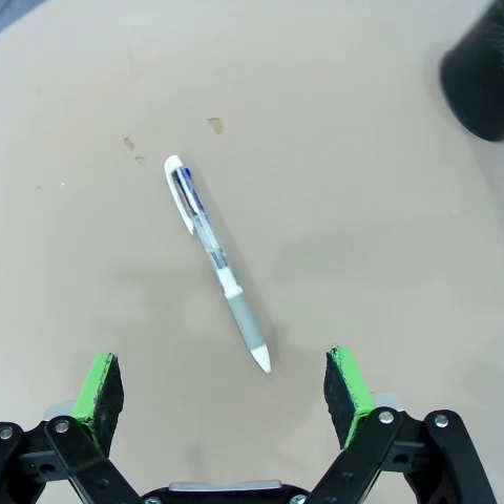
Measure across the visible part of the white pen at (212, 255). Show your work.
Physical size ≈ 14.5 cm
Edges: (169, 156), (264, 371)
Size in pixels = √((264 − 169)² + (371 − 156)²) = 235 px
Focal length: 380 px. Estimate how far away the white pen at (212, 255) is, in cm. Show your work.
Depth = focal length × physical size / size in pixels = 380 × 14.5 / 235 = 23.4 cm
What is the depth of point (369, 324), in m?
0.220
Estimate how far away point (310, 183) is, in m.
0.226
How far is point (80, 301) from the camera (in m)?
0.237
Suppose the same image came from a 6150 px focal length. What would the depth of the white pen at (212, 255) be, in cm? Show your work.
Depth = focal length × physical size / size in pixels = 6150 × 14.5 / 235 = 379.5 cm
